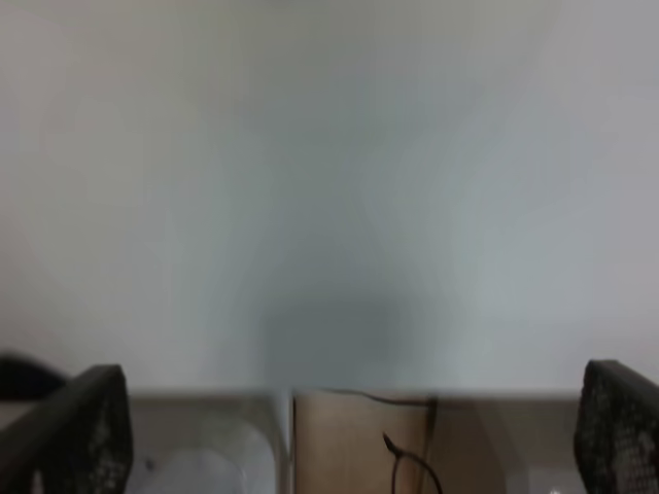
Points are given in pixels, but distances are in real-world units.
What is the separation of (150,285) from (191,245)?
2.8 centimetres

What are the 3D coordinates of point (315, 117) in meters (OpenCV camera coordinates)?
(-0.007, -0.057, 0.277)

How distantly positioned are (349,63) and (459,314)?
5.03 inches

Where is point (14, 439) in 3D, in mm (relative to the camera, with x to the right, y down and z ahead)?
(-45, 27, 90)

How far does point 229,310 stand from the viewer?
299mm

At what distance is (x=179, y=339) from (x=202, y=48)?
0.441 ft

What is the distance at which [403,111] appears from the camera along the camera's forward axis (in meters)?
0.28

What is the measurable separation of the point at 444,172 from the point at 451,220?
0.02 m

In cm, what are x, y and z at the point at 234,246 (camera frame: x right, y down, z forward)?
(-4.5, -0.1, 29.1)

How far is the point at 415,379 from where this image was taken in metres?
0.31

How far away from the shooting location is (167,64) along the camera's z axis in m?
0.27

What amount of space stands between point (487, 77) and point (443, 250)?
79 millimetres

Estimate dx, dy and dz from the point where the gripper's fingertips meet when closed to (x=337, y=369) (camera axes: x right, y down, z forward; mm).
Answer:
(0, 30, 188)

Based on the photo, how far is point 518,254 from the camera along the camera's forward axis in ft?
0.97

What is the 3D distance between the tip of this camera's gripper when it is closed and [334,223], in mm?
174

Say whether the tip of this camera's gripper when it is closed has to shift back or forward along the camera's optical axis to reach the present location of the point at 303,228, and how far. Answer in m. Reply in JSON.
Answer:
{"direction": "forward", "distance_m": 0.170}

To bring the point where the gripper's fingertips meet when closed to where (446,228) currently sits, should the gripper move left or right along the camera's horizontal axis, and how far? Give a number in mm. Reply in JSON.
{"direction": "right", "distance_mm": 51}

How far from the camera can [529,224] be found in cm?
29.1

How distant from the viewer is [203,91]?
0.896 ft

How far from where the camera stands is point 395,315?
0.989 ft

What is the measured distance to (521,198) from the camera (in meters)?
0.29

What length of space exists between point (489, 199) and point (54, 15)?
0.20 m
